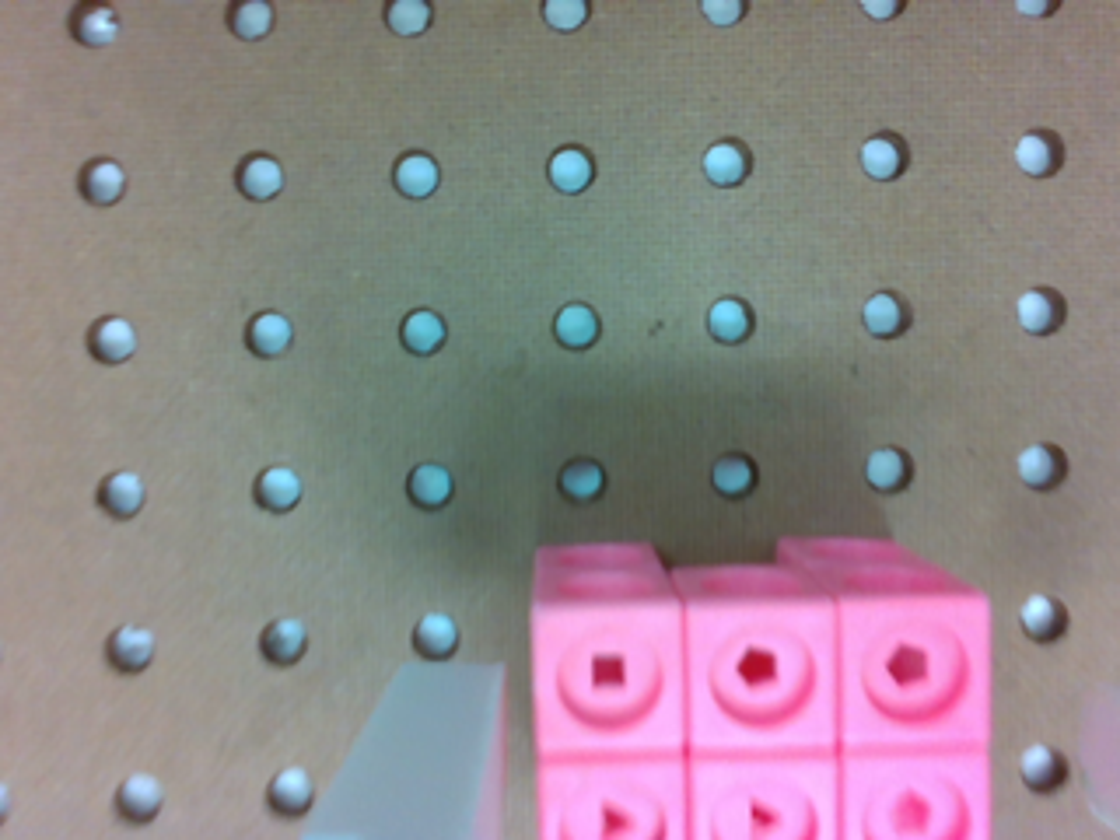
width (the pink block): 1.9 cm
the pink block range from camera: 14.0 cm
